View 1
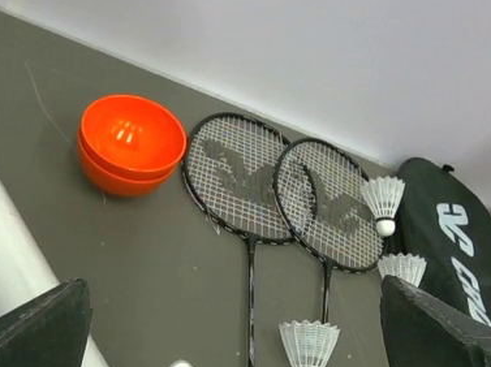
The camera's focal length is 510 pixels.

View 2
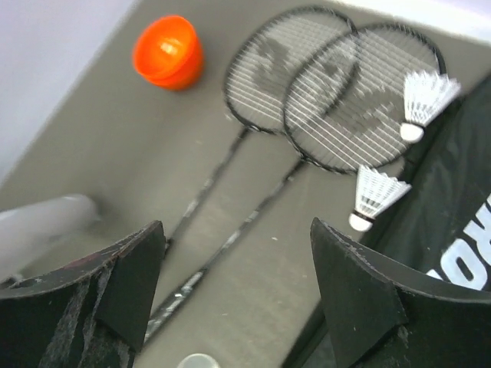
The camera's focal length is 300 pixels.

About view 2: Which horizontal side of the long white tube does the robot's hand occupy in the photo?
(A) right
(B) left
A
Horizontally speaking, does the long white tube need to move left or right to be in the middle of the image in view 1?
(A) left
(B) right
B
